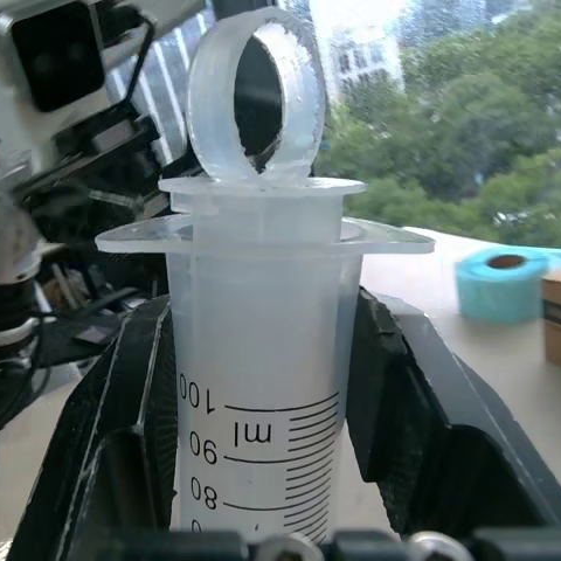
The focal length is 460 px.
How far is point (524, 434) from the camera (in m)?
0.060
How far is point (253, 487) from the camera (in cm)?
8.4
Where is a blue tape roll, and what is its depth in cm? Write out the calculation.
Pixel: (500, 284)
Edge pixels: (514, 324), (520, 247)
Size in the image = sqrt((520 - 514)^2 + (324 - 247)^2) = 77 px
True size: about 8.0 cm
Distance = focal length * true size / size in the image = 460 * 8.0 / 77 = 47.8 cm
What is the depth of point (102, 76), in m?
0.195
